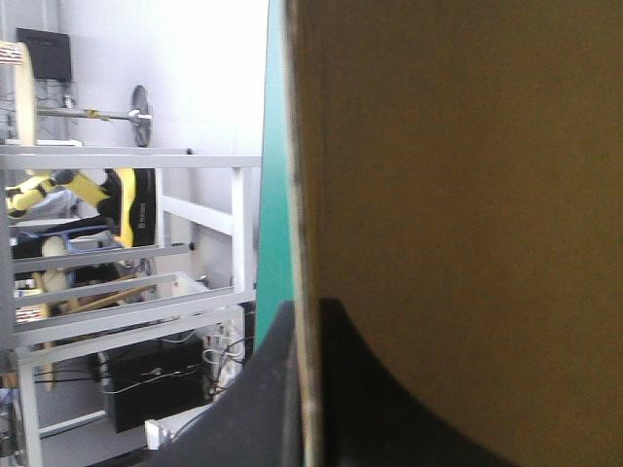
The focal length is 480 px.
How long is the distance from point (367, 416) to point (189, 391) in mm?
3168

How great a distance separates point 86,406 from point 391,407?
362.0cm

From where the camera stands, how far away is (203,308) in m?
2.067

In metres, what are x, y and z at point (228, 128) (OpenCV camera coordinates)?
(-0.390, -0.397, 2.367)

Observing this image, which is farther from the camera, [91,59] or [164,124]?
[91,59]

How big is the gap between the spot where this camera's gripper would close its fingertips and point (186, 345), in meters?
2.967

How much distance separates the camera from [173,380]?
9.516 ft

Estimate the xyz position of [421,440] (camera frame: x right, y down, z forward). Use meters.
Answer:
(0.015, 0.030, 0.063)

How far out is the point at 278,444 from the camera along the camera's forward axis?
63mm

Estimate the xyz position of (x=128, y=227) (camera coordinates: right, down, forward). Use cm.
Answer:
(-121.4, 12.0, 328.6)

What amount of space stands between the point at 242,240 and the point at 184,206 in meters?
0.731

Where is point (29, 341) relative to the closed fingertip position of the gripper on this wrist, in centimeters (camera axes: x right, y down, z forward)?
(-97.6, 43.1, 158.7)

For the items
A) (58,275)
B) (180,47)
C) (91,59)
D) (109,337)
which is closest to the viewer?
(109,337)

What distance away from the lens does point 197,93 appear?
2.615 meters

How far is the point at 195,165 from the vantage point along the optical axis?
1799mm

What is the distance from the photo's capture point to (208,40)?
2.441m

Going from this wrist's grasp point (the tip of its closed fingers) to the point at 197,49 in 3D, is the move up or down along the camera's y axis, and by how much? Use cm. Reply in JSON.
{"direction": "up", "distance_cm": 87.9}

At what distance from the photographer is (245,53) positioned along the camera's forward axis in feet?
7.104

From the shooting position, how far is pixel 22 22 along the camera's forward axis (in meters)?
4.649

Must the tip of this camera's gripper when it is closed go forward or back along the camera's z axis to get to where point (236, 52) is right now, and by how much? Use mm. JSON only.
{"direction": "forward", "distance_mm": 2115}

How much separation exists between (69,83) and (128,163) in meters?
3.787

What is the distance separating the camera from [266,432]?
0.066 metres

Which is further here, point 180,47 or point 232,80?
point 180,47

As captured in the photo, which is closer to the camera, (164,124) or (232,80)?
(232,80)

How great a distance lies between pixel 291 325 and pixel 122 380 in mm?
3017

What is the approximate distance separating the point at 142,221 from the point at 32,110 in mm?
936

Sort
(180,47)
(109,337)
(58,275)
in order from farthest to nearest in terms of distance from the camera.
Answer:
(58,275), (180,47), (109,337)
